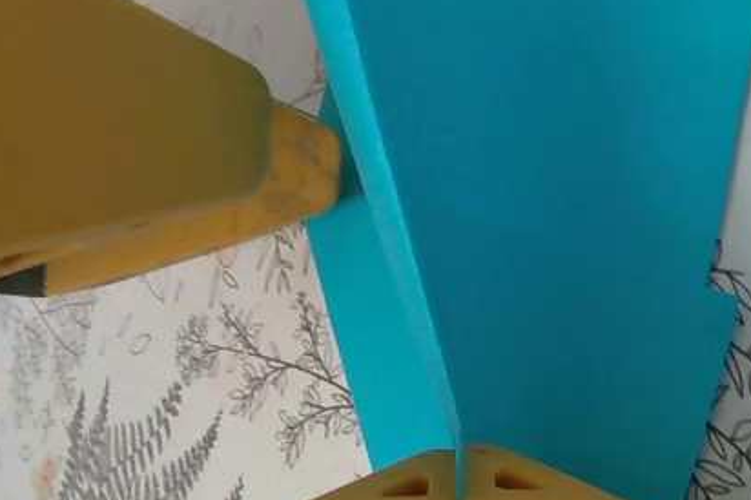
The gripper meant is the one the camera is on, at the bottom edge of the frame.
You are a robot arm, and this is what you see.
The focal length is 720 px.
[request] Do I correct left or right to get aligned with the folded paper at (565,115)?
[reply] right
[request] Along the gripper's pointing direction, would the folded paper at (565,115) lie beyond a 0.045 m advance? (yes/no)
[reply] no
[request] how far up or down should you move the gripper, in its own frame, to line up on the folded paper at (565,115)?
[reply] up by 0.044 m
